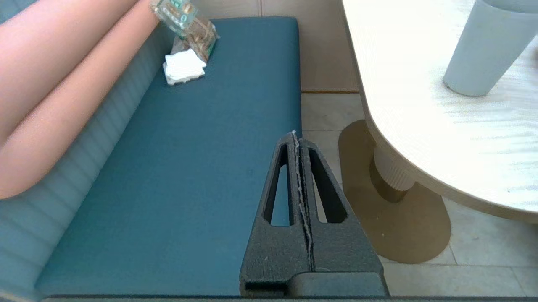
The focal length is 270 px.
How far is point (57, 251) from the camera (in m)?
0.595
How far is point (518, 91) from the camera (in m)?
0.389
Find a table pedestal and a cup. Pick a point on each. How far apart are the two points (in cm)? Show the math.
Table pedestal: at (398, 209), depth ≈ 110.5 cm
Cup: at (501, 25), depth ≈ 30.5 cm
Gap across the image ≈ 45.1 cm
Depth gap = 110.5 − 30.5 = 80.0 cm
Straight-line distance = √(gap across the image² + depth gap²) = √(45.1² + 80.0²) = 91.8 cm
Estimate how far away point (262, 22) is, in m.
1.287
